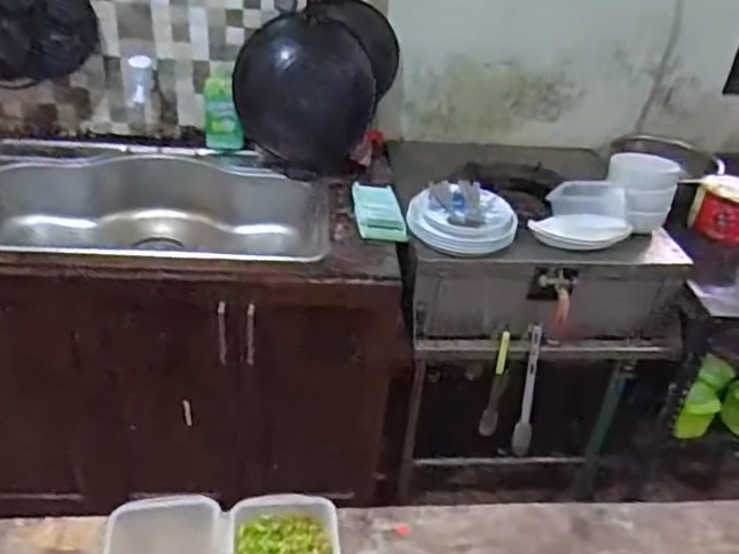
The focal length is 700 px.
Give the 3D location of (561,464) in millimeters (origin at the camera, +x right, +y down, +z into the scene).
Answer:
(480, 468, 1747)

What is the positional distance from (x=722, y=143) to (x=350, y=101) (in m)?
0.995

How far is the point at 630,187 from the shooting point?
148.1cm

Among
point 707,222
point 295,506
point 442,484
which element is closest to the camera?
point 295,506

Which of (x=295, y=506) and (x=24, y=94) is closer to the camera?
(x=295, y=506)

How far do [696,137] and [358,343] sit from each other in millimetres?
1118

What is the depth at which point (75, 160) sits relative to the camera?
1713 mm

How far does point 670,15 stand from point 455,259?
0.863 meters

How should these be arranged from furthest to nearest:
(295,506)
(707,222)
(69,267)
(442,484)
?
(442,484) → (707,222) → (69,267) → (295,506)

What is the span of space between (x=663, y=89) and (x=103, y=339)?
1.498 m

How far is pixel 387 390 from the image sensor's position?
5.062 ft

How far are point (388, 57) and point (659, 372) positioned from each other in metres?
0.974

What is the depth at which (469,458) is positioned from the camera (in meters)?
1.831

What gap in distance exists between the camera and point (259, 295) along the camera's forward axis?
1377 millimetres

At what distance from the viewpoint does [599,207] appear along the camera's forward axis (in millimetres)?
1482

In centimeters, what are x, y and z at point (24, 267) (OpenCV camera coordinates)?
(-67.7, -1.9, 137.3)

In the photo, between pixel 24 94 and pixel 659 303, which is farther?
pixel 24 94

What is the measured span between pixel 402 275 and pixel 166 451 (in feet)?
2.013

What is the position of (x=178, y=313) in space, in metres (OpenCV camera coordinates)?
(-0.385, 0.073, 1.407)

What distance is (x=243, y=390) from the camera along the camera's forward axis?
4.667ft

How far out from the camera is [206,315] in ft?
4.623

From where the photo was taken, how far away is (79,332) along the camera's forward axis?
1393mm
